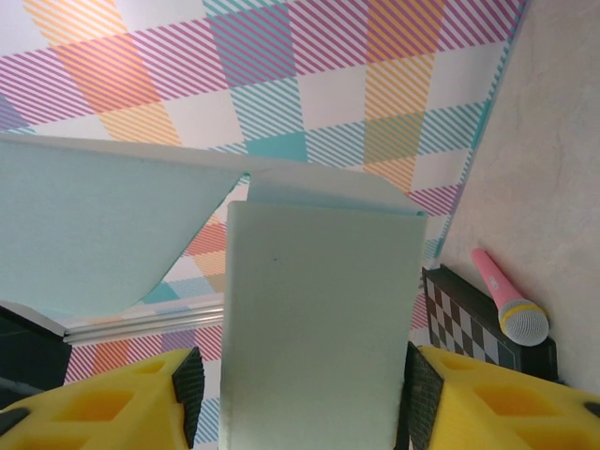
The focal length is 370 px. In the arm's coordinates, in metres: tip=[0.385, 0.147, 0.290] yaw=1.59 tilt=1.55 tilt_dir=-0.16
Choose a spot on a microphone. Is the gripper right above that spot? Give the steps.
Microphone: at (523, 321)
Spot straight below the gripper: right of the picture
Error right in the picture ~ 0.209 m, after correcting for the viewing angle (in raw pixels, the point is left of the landing spot)
Error up in the picture ~ -0.312 m
Picture right, in the arm's axes = (cos(yaw), sin(yaw)) = (cos(1.59), sin(1.59)) = (-0.019, 1.000)
Picture up, in the arm's axes = (-sin(yaw), cos(yaw)) = (-1.000, -0.019)
Move = error right * picture right + error up * picture up = 0.209 * (-0.019, 1.000) + (-0.312) * (-1.000, -0.019) = (0.308, 0.215) m
Goal = tip + move = (0.385, 0.147) + (0.308, 0.215) = (0.693, 0.362) m
Distance to move = sqrt(0.308**2 + 0.215**2) = 0.376 m
Lined up (within 0.02 m)? 0.376 >= 0.02, so no
